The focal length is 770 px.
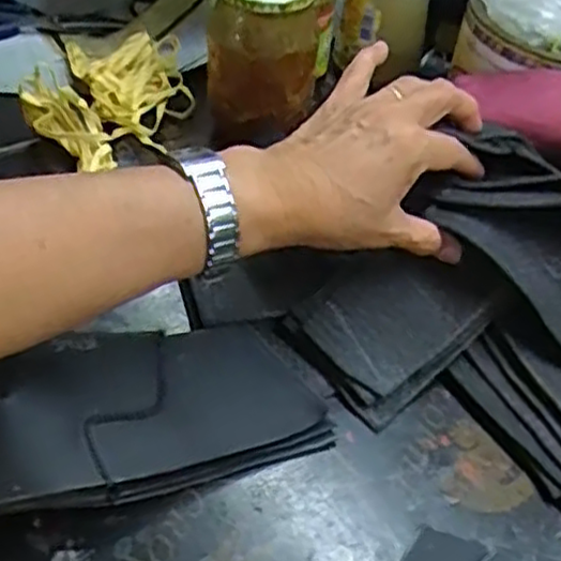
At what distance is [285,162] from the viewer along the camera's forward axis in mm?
387

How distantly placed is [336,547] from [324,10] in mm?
388

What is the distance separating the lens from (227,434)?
0.399 m

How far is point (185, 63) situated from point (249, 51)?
0.140 meters

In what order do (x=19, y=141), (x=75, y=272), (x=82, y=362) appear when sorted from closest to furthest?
1. (x=75, y=272)
2. (x=82, y=362)
3. (x=19, y=141)

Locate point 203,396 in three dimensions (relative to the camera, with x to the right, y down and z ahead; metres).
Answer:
(-0.041, 0.062, 0.410)

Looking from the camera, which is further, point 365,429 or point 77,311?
point 365,429

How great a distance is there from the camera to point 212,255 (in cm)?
37.1

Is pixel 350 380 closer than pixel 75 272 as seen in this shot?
No

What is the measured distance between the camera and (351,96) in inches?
16.77

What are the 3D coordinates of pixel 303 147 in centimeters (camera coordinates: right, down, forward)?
(1.2, -6.9, 39.7)

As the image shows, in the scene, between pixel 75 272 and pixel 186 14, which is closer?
pixel 75 272

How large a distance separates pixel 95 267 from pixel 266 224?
3.37 inches

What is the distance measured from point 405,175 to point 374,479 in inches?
6.38

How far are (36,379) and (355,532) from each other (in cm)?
17.6

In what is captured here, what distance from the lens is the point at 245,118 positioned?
546 millimetres

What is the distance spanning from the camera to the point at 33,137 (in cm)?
56.6

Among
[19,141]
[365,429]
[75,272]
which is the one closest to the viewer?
[75,272]

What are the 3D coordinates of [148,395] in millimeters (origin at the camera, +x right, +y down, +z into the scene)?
(-69, 60, 398)

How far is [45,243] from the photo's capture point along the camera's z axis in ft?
1.032

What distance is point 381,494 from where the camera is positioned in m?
0.402

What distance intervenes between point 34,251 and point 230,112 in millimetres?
277

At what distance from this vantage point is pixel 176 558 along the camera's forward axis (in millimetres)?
374
